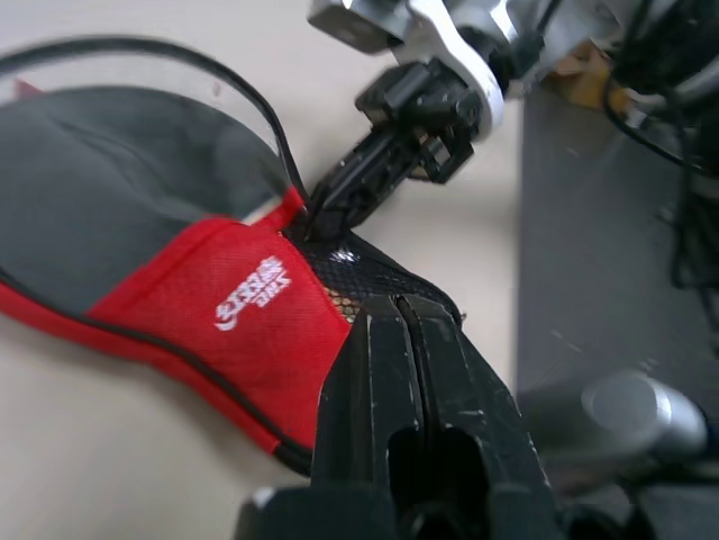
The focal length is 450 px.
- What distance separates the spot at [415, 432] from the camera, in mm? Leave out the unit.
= 60
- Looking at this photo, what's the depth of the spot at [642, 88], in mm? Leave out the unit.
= 268
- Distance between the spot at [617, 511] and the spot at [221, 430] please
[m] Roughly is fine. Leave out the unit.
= 0.14
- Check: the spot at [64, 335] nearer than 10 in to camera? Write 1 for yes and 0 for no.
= 1
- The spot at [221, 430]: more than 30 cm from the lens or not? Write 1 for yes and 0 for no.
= 0
